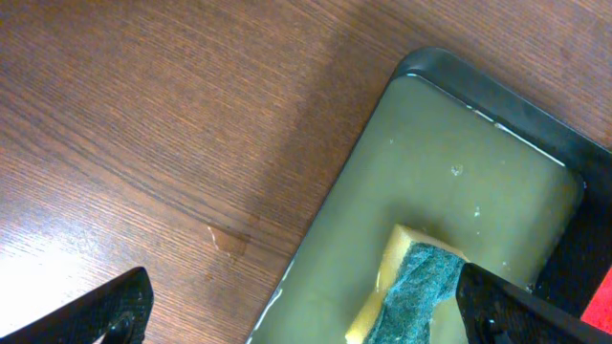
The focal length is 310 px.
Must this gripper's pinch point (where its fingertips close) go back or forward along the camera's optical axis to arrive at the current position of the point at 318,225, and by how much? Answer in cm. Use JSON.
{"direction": "forward", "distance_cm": 13.0}

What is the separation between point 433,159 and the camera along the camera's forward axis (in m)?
0.228

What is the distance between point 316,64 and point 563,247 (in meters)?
0.228

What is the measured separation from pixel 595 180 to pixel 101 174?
352 millimetres

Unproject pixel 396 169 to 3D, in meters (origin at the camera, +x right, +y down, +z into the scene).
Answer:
(0.065, -0.002, 0.226)

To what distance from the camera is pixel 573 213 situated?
9.26 inches

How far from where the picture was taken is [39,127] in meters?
0.207

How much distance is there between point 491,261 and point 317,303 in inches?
5.40

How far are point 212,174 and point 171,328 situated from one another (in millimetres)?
117

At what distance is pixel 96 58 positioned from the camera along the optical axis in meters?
0.207

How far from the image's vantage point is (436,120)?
22.5 centimetres

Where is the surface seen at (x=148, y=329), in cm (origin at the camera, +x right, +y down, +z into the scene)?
(-11.5, 11.4, 22.3)

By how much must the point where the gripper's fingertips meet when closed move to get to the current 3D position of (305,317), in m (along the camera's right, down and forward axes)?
(0.000, 0.074, 0.134)

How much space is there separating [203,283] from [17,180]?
144 millimetres

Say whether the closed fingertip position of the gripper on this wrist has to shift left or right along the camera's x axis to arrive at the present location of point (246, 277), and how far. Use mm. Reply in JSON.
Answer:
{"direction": "left", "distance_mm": 44}

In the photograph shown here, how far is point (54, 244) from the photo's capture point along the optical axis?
0.702ft

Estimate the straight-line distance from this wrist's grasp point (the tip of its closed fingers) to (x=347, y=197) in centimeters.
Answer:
13.4

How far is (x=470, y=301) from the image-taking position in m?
0.088

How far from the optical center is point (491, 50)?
0.748 feet

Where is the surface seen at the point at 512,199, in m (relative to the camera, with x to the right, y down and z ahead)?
(0.156, 0.020, 0.234)

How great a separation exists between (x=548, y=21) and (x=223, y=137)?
255 millimetres

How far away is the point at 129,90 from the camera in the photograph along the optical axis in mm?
210
